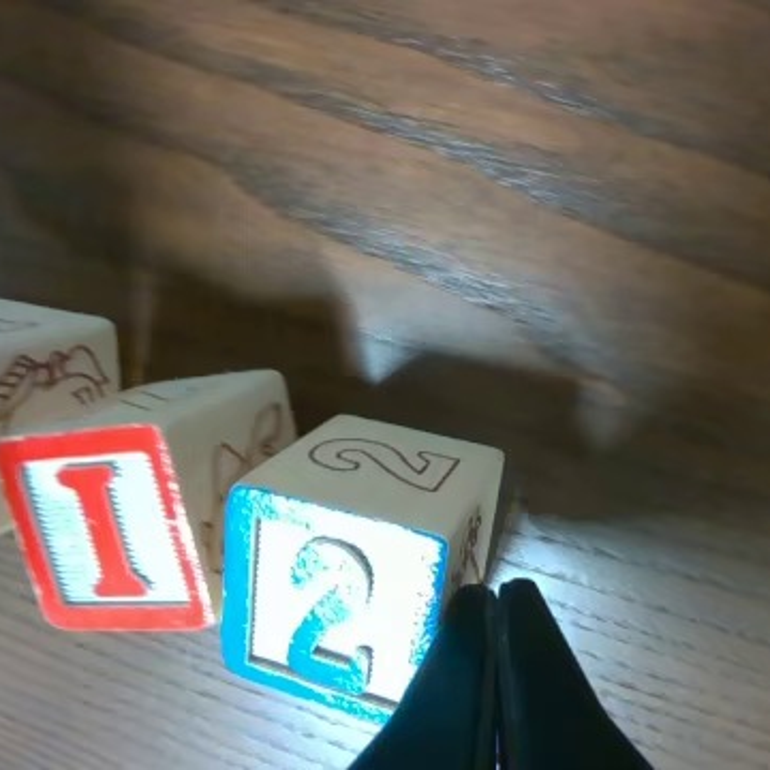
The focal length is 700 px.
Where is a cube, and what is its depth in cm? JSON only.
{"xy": [362, 510], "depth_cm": 8.5}
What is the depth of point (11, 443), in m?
0.094
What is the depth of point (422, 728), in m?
0.060
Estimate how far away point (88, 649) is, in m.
0.144
